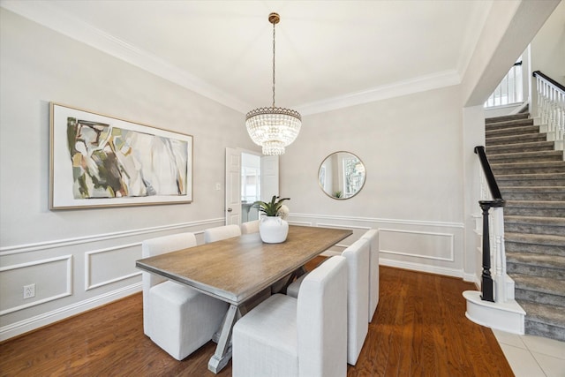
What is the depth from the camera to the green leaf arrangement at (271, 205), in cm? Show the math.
Edge pixels: (252, 206), (283, 211)
Real size across the line of sight ≈ 30.9 cm
Apparent size = √((283 - 252)² + (211 - 206)²) = 31 px
Focal length ≈ 220 px
Distance = focal length × real size / apparent size = 220 × 30.9 / 31 = 219.3 cm
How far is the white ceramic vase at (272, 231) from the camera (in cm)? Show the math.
Edge pixels: (259, 229), (288, 229)
Real size across the line of sight ≈ 28.7 cm
Apparent size = 288 - 259 = 29 px
Distance = focal length × real size / apparent size = 220 × 28.7 / 29 = 217.7 cm
